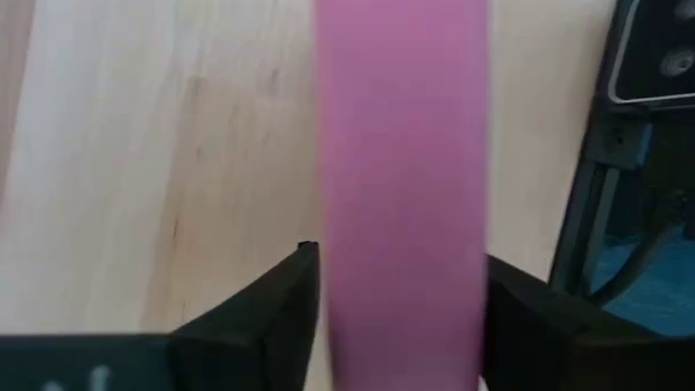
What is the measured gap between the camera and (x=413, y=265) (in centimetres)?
7.8

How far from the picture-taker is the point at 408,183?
7.6 centimetres

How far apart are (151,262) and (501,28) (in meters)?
0.131

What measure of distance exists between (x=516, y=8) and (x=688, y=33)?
1.94 inches

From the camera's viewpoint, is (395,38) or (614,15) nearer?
(395,38)

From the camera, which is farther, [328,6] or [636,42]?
[636,42]

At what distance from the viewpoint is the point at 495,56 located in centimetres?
12.5

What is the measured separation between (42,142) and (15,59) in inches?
0.88

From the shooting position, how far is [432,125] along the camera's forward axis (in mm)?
74

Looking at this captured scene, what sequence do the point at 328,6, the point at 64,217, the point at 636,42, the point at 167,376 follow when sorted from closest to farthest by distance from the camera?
the point at 167,376, the point at 328,6, the point at 64,217, the point at 636,42

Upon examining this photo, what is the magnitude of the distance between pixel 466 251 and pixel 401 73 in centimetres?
3.8

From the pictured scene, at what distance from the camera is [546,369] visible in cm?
6.2

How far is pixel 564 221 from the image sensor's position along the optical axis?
0.137 m

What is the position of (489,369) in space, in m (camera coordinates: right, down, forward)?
(0.031, 0.038, 0.082)

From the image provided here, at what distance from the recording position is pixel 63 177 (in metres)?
0.105

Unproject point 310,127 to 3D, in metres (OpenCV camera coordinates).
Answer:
(-0.011, -0.021, 0.117)

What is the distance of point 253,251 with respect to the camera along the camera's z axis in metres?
0.113

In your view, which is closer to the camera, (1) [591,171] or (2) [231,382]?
(2) [231,382]

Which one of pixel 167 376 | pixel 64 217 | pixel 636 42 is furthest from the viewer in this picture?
pixel 636 42

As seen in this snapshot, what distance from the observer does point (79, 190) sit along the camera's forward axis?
0.105m

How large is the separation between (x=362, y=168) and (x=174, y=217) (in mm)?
61

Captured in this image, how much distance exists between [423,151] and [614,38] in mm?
108

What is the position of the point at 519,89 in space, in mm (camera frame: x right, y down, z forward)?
(59, -37, 128)
